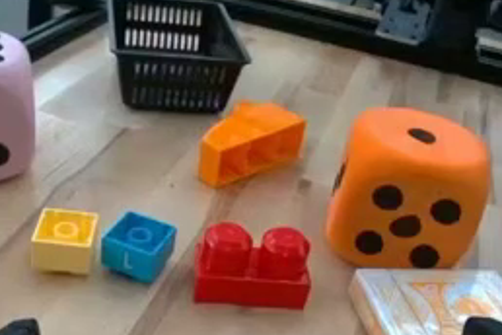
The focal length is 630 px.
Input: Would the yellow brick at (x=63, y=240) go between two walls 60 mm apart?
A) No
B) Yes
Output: B) Yes
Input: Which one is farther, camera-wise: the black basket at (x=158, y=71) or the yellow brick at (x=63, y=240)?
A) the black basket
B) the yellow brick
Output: A) the black basket
